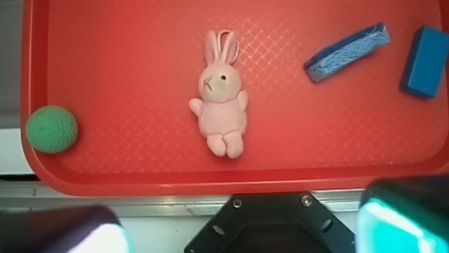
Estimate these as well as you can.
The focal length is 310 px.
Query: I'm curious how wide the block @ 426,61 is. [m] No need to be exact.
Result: roughly 0.03m
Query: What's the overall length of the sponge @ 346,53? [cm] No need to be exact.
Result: roughly 7cm
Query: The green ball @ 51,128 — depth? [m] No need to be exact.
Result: roughly 0.25m
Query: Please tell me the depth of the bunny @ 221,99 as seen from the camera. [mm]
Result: roughly 254mm
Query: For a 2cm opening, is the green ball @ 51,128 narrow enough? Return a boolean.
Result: false
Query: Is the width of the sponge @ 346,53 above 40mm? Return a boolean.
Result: false
